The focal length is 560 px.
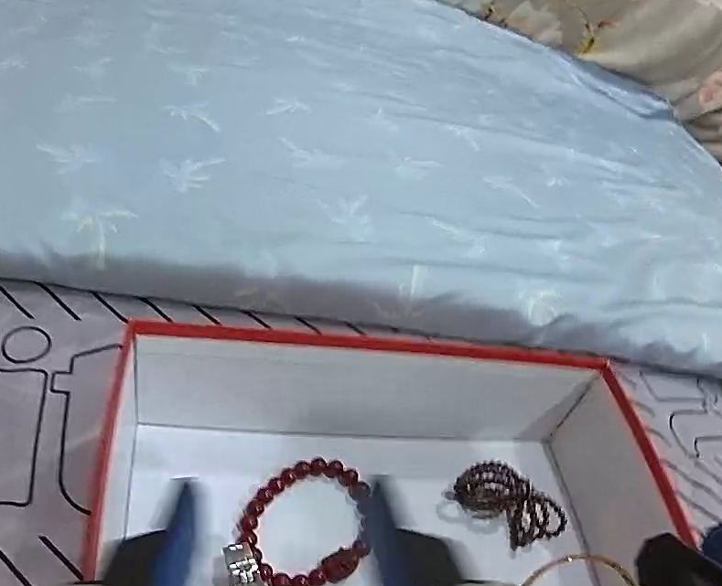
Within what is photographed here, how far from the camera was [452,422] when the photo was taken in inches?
10.67

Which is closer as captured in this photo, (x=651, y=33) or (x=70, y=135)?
(x=70, y=135)

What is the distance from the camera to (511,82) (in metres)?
0.794

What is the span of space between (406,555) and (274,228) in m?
0.252

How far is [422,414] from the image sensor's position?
262 millimetres

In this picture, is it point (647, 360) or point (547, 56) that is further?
point (547, 56)

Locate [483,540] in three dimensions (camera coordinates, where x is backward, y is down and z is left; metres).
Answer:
(-0.239, 0.113, -0.060)

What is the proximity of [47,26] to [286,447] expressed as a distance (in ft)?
1.820

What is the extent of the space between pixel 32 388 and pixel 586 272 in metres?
0.367

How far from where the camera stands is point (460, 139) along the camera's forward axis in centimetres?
52.4

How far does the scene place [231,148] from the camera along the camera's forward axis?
38.0 cm

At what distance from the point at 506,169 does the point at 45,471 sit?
44.3 cm

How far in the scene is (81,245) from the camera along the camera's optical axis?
267 mm

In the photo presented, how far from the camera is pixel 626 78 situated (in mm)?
1022

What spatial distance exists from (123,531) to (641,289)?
40.0cm

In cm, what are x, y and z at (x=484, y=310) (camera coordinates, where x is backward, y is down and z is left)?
(-32.6, 0.9, -7.3)

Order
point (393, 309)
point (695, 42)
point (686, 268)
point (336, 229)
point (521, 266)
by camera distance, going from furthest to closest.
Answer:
point (695, 42) > point (686, 268) > point (521, 266) > point (336, 229) > point (393, 309)

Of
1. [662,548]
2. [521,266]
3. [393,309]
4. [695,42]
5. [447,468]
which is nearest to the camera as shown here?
[662,548]

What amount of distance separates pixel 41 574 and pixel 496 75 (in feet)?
2.728

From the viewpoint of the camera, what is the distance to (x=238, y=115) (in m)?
0.427

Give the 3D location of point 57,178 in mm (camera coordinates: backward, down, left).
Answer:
(-300, -73, 180)

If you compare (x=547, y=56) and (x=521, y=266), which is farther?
(x=547, y=56)

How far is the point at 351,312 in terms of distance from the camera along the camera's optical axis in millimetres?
307
